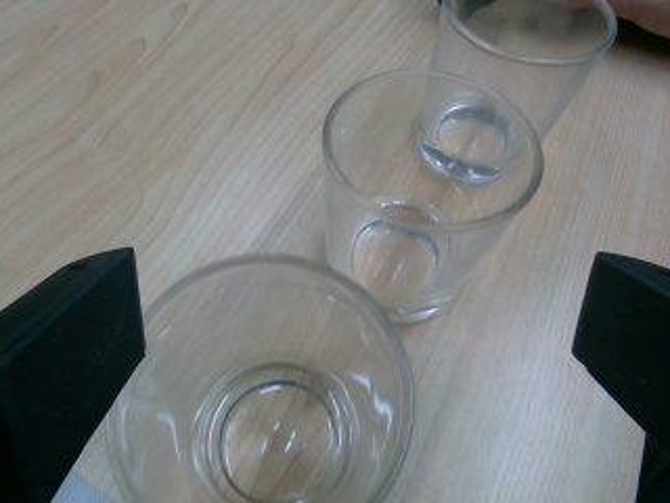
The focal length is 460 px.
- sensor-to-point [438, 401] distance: 0.193 m
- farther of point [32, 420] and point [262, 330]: point [262, 330]
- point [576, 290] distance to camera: 0.224 m
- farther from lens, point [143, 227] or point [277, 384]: point [143, 227]
